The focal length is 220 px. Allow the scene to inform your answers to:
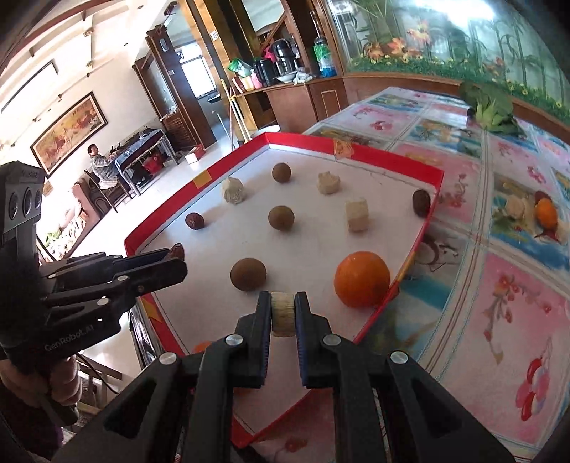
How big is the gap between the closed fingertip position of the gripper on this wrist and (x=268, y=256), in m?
0.056

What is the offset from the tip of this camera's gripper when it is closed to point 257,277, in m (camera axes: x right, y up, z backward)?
(-0.019, 0.011, -0.023)

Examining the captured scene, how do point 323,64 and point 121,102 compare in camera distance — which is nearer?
point 323,64

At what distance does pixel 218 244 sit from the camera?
204mm

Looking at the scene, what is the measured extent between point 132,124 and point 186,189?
4819 millimetres

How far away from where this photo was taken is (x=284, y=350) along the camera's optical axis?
0.407 feet

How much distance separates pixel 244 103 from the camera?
1.723 m

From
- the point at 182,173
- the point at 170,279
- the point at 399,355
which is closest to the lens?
the point at 399,355

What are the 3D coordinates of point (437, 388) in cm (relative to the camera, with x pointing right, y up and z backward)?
(5.0, -4.7, -4.5)

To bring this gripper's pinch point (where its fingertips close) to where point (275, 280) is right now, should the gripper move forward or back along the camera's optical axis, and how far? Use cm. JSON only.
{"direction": "forward", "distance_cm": 3.2}

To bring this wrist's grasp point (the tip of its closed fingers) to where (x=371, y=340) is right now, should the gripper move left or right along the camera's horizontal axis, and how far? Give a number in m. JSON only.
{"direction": "right", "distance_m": 0.054}

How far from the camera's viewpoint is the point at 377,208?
182mm

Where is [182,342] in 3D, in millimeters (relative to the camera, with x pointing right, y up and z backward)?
(-78, -79, -145)

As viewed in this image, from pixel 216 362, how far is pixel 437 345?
124 mm

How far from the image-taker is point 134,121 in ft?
10.714

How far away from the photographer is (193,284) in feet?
0.591

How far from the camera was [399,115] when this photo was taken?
332 mm

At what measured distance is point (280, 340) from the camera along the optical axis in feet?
0.424

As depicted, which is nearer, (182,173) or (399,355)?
(399,355)

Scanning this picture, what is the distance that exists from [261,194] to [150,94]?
4.923m

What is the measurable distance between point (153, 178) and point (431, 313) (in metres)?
4.015

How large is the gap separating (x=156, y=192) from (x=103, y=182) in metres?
1.089

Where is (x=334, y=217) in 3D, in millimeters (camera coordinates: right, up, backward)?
(45, 21, -188)

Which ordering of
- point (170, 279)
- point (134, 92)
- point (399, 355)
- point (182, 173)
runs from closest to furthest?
point (399, 355) < point (170, 279) < point (182, 173) < point (134, 92)

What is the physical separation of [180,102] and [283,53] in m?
2.255

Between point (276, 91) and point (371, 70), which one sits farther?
point (276, 91)

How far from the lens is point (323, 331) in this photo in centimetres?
8.6
